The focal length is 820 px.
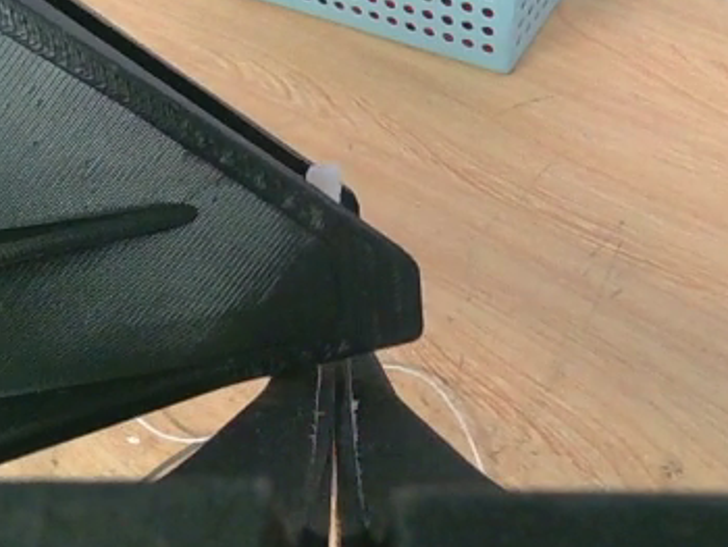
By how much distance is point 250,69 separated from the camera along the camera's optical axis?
597 millimetres

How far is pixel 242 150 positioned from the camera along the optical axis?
0.101 m

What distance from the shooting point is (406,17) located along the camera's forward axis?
0.564 meters

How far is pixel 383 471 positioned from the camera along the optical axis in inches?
3.28

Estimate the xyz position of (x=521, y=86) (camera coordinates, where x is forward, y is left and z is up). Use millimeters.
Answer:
(556, -107, 128)

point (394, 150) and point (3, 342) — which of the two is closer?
point (3, 342)

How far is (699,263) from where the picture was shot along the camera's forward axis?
461 mm

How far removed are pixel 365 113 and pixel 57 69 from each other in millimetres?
476

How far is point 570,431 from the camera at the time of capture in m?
0.414

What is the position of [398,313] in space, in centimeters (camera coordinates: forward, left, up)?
(11.7, -0.5, -0.6)

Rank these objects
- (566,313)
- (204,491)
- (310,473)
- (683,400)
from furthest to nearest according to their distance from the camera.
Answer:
(566,313) > (683,400) > (310,473) > (204,491)

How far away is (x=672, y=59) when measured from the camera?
555mm

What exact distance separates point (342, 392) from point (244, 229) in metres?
0.025

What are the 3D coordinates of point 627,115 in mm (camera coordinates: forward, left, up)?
(531, -172, 103)

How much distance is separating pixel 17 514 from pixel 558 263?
45.6cm

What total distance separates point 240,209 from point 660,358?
374 mm

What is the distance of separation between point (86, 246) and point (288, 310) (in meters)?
0.027

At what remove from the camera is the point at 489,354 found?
1.456ft

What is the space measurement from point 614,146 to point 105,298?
1.523 ft

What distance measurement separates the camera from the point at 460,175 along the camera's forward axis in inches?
20.36

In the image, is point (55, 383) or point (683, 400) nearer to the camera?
point (55, 383)

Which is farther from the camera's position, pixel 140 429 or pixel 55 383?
pixel 140 429

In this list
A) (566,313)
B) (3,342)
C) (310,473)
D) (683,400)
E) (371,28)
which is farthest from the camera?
(371,28)
